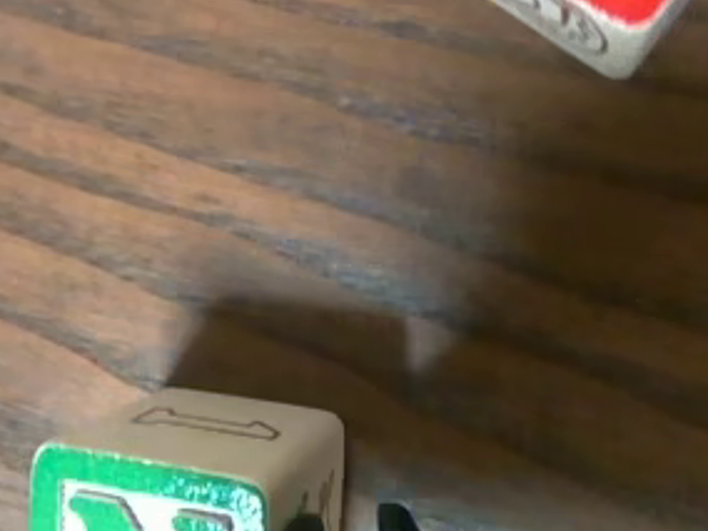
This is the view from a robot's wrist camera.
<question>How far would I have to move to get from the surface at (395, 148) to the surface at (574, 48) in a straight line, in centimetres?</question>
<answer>Around 2.6 centimetres</answer>
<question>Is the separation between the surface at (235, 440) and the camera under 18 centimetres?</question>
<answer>Yep</answer>
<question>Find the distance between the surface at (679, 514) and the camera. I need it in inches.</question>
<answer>Around 4.0 inches</answer>
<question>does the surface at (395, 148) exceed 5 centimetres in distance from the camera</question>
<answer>Yep</answer>
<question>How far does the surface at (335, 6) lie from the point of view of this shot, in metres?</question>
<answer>Around 0.110 metres</answer>
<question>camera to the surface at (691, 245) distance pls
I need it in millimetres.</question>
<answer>Around 101 millimetres</answer>
